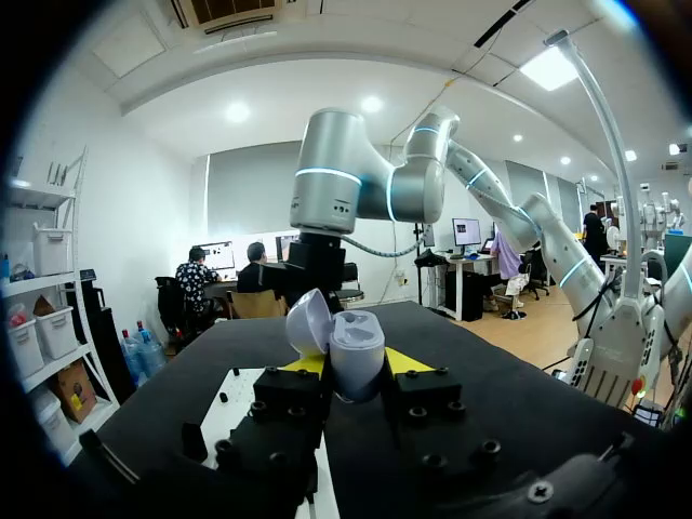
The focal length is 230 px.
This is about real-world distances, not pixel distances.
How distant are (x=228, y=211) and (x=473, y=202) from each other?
3.56m

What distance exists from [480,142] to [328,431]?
12.816 ft

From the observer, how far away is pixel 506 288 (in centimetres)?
212.4

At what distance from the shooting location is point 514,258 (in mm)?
2057

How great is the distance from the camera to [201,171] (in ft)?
8.35

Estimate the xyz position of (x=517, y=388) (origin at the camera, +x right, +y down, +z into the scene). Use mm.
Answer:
(222, 173, 221)

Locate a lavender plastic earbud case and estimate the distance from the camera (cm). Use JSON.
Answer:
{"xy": [353, 348], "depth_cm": 9.3}

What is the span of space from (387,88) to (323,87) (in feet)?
2.06

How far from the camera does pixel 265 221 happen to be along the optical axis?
108.72 inches

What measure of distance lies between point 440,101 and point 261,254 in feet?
7.99

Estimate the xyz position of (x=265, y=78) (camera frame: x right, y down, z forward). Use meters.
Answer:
(-0.803, -1.638, 1.389)

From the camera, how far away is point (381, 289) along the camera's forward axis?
10.060 feet

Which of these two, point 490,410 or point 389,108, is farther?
point 389,108

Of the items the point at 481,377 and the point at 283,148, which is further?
the point at 283,148

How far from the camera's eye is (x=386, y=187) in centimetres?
33.1

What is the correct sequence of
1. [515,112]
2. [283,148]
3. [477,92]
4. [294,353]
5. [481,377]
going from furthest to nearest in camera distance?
1. [283,148]
2. [515,112]
3. [477,92]
4. [294,353]
5. [481,377]

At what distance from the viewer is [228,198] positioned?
2654mm

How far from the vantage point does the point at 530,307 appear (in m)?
2.25
